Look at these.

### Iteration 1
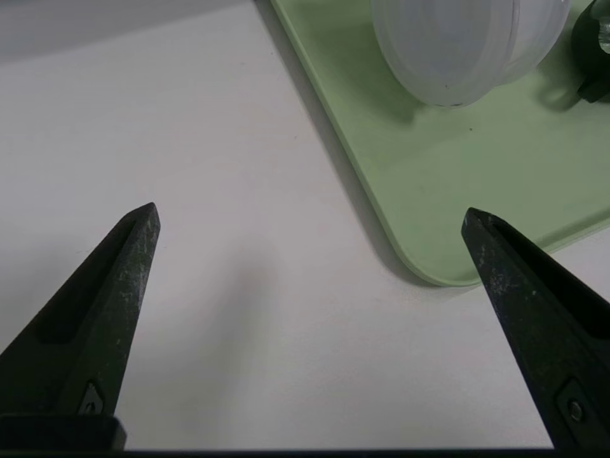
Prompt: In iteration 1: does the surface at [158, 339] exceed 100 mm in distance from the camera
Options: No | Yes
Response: Yes


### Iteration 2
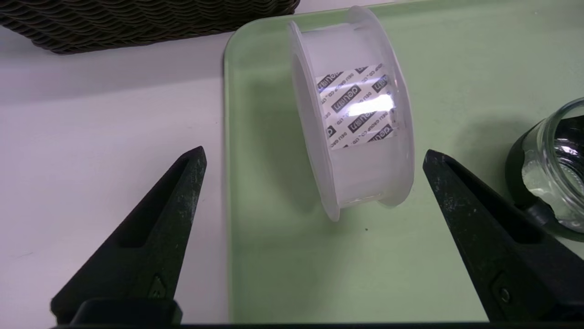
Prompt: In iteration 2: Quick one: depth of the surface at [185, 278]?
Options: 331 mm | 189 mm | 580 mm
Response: 189 mm

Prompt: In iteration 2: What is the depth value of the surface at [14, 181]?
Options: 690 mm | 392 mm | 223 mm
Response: 223 mm


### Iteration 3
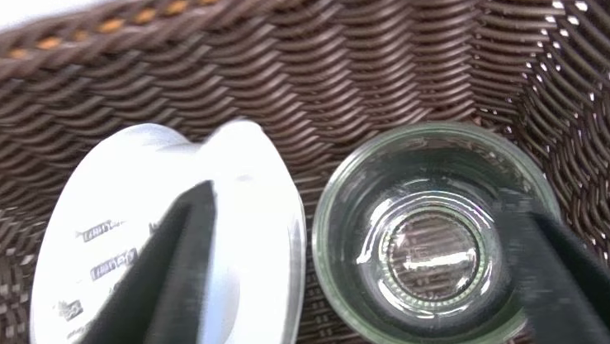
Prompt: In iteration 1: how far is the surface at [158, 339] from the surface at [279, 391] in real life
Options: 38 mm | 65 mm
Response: 65 mm

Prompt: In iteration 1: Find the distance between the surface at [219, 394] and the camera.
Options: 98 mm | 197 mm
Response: 197 mm

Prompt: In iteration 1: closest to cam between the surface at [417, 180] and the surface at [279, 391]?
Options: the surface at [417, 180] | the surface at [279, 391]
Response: the surface at [279, 391]

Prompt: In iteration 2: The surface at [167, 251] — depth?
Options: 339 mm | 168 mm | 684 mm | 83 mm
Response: 83 mm

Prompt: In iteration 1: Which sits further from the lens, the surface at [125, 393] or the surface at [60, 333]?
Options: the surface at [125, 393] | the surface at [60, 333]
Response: the surface at [125, 393]

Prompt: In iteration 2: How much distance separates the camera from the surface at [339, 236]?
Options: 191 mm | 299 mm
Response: 191 mm

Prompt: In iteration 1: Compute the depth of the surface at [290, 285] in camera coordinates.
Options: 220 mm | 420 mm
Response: 220 mm

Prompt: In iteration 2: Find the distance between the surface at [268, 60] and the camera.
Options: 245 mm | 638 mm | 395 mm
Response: 245 mm

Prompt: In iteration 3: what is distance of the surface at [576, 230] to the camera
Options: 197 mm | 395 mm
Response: 197 mm

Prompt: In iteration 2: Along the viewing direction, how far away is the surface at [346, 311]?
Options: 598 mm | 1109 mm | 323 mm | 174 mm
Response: 174 mm

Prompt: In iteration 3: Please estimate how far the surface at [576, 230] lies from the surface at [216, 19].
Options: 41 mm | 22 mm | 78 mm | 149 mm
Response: 149 mm

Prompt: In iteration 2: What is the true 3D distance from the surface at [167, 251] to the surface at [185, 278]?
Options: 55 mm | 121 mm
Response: 121 mm

